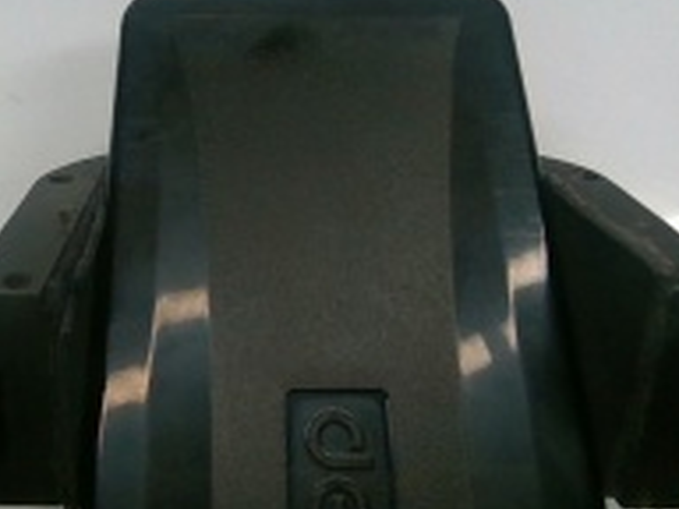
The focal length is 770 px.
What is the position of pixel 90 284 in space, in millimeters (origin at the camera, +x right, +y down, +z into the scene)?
(-27, 3, 80)

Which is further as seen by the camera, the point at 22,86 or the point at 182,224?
the point at 22,86

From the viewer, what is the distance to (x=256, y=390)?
0.258 feet

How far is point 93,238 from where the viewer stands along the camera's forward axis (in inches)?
3.24

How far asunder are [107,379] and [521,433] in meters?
0.04

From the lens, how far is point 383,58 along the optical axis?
0.10 metres

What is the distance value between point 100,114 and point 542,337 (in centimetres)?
8.1

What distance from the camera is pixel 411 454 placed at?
0.08 m

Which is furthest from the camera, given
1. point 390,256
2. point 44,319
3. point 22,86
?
point 22,86

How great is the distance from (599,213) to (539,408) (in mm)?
21

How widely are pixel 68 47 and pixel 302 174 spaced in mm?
66

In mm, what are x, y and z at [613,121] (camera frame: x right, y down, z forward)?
(45, -23, 135)

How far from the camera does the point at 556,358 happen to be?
8.5 centimetres

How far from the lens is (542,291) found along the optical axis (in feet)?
0.29

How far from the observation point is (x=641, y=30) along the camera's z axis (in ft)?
0.47

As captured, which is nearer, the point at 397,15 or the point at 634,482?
the point at 634,482

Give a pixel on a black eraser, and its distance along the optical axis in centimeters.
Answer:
(305, 114), 9.3 centimeters

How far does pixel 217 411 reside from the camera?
7.7 centimetres
